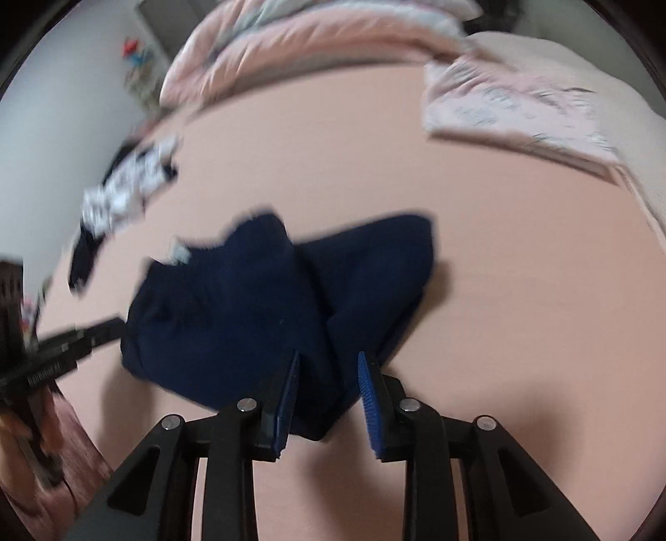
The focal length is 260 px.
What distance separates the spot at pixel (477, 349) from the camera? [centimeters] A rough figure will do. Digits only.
12
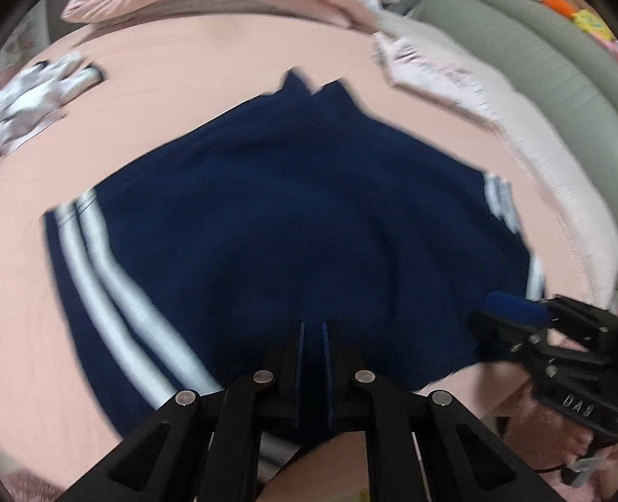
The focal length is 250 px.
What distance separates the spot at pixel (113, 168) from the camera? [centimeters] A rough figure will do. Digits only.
13
